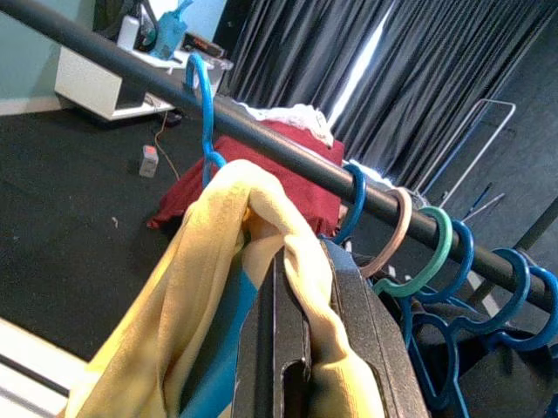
Given the point at (178,278) and the point at (272,284), return the one farther from the camera.

the point at (178,278)

Is the point at (169,97) further away from the camera than the point at (234,259)? (yes/no)

yes

Give me the depth of the point at (268,217). Answer in cm. A rough figure will do. Spell it out.

nine centimetres

Identify the one closer to the camera: the point at (246,374) or the point at (543,272).

the point at (246,374)

Distance from the point at (272,284) to the point at (178,278)? Answer in cm. A rough figure will do. Spell it out.

four centimetres

